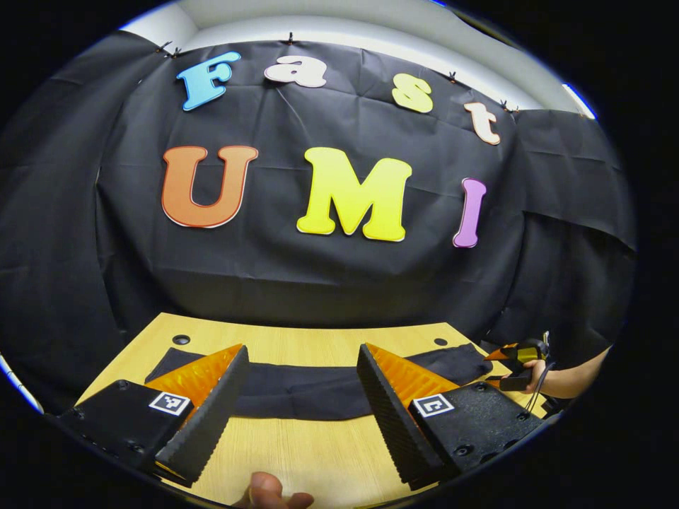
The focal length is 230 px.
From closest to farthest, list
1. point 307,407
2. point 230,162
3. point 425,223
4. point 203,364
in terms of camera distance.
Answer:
point 203,364, point 307,407, point 230,162, point 425,223

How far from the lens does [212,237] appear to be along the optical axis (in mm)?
566

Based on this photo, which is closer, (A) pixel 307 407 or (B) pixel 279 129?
(A) pixel 307 407

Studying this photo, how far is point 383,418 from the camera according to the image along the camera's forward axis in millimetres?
80

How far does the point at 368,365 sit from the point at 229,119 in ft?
2.502

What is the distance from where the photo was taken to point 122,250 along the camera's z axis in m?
0.490

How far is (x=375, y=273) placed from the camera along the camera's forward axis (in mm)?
714

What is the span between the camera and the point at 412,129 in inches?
26.36

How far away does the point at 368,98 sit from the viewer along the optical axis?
60.7 centimetres

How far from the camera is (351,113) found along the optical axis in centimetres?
60.6

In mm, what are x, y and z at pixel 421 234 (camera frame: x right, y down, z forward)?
(282, -78, 733)

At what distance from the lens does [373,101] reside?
61.5cm

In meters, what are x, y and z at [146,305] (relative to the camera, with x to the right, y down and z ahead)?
(-0.670, 0.201, 0.558)

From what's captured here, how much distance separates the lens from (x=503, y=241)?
0.829 metres

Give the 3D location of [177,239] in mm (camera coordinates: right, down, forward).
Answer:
(-474, -56, 540)

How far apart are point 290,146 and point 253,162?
11.9 centimetres

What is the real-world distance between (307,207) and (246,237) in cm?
19.6

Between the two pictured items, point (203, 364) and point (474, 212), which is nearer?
point (203, 364)

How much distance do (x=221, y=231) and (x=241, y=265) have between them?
0.126 meters

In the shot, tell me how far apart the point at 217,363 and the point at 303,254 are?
0.539 meters

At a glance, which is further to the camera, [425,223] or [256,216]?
[425,223]

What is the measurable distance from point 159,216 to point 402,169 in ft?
2.583

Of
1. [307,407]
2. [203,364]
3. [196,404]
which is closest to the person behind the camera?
[196,404]
